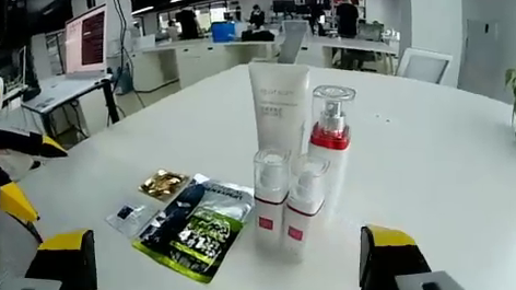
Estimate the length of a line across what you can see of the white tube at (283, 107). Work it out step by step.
Physical size ≈ 5.4 cm
Opposite edges: (255, 110), (310, 106)
Size in the image = √((310 - 255)² + (110 - 106)²) = 55 px
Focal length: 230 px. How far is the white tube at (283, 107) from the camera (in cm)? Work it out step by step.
Depth = focal length · physical size / size in the image = 230 · 5.4 / 55 = 22.6 cm
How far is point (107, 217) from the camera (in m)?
0.298
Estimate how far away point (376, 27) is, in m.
2.842
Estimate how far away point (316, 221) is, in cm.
18.3
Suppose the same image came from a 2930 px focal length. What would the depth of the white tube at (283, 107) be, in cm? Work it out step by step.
Depth = focal length · physical size / size in the image = 2930 · 5.4 / 55 = 287.7 cm
